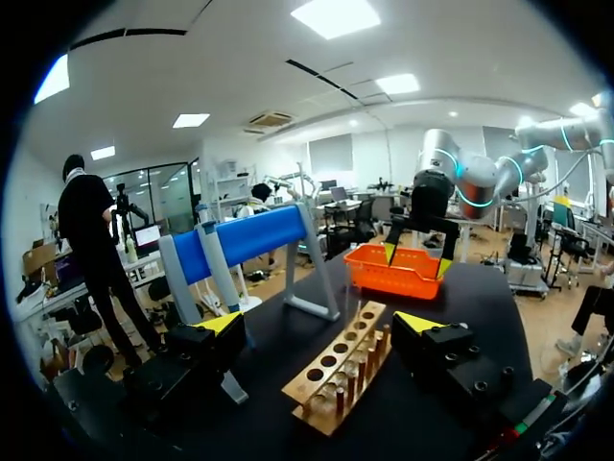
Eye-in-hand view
Along the camera's viewing axis, the surface at column 189, row 192 is 4.90 metres out.
Of the surface at column 199, row 146 and the surface at column 283, row 274, the camera is closer to the surface at column 283, row 274.
A string stretched from the surface at column 283, row 274 to the surface at column 229, row 260 would measure 2.30 metres.
Going straight from the surface at column 199, row 146 to the surface at column 390, row 187 covers 4.72 metres.
The camera is separated from the surface at column 177, row 159 by 4.38 metres.
Of the surface at column 390, row 187 and the surface at column 229, row 260, the lower depth value goes to the surface at column 229, row 260.
The vector from the surface at column 189, row 192 to the surface at column 300, row 112 has a length of 3.78 metres.
